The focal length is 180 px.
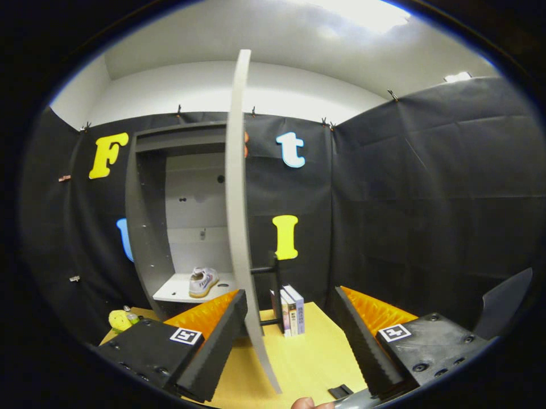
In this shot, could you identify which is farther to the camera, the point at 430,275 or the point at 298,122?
the point at 298,122

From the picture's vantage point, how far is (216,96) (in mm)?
985

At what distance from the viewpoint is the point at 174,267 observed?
28.29 inches

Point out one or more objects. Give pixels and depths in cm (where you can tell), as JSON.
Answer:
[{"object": "table", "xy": [309, 358]}, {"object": "cabinet shelf", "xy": [173, 291], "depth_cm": 55.7}]

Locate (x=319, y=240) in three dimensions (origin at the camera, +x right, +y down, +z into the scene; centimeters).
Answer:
(27.2, 24.3, 104.5)

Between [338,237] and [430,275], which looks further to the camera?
[338,237]

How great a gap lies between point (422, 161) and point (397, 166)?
5.58 inches

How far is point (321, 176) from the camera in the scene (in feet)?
3.504

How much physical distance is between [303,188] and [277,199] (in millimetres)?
167

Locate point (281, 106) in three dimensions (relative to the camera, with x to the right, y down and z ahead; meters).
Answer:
(0.039, -0.794, 1.119)

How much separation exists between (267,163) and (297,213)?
366 millimetres

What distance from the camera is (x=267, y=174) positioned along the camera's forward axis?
1.000 m

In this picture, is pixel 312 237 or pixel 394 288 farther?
pixel 312 237

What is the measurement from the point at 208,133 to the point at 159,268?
2.092 feet

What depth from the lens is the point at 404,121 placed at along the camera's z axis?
2.004 feet

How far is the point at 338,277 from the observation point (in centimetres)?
100.7

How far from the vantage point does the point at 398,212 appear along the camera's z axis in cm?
69.5

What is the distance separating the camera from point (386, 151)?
2.447 ft
